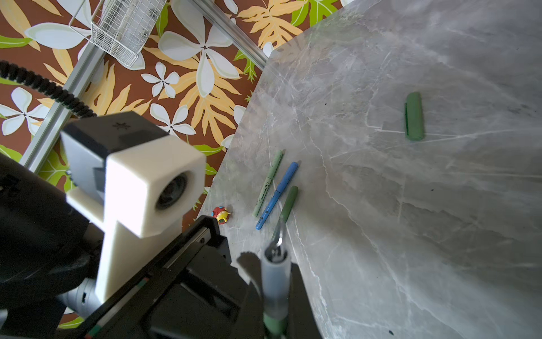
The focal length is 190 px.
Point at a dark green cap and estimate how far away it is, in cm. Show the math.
Location: (413, 116)
Edges: (411, 92), (415, 141)
Apparent size = sqrt((415 - 411)^2 + (141 - 92)^2) = 49 px
Real size: about 6.0 cm
Depth = focal length * real size / apparent size = 190 * 6.0 / 49 = 23.3 cm
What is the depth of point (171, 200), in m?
0.082
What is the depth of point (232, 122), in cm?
72.6
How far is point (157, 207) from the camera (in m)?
0.074
